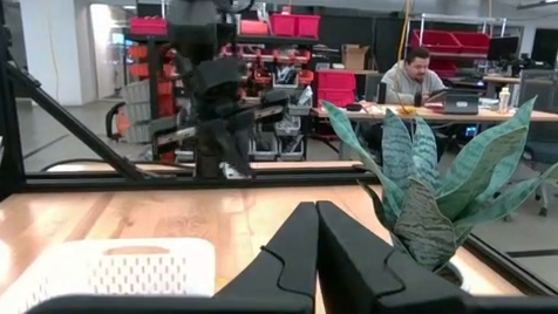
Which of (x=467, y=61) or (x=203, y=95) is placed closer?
(x=203, y=95)

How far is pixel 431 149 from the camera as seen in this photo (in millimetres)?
346

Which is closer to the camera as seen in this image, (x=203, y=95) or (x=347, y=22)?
(x=203, y=95)

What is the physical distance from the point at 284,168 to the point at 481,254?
0.41 m

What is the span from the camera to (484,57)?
13.527 feet

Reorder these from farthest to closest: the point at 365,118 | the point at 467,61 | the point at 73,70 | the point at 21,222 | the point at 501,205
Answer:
1. the point at 73,70
2. the point at 467,61
3. the point at 365,118
4. the point at 21,222
5. the point at 501,205

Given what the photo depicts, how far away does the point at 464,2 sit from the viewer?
4.86m

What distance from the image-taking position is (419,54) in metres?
2.56

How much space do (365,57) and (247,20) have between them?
1.79 meters

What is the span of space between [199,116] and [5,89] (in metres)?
0.38

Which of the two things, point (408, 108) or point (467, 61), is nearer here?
point (408, 108)

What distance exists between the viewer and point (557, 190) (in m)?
3.09

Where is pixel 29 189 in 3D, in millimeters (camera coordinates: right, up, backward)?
(-434, -56, -649)

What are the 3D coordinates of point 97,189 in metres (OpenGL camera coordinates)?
(-0.324, -0.057, -0.670)

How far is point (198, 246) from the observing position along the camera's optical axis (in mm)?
356

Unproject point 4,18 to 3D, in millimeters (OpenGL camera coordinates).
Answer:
(-441, 223, -591)

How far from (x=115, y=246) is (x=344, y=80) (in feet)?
7.51

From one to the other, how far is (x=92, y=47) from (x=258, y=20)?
358.2 centimetres

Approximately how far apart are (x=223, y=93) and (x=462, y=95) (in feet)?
7.83

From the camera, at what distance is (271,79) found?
220.9 cm

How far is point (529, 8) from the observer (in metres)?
4.87

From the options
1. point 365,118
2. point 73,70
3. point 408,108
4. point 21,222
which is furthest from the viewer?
point 73,70

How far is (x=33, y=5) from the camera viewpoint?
4.54 metres
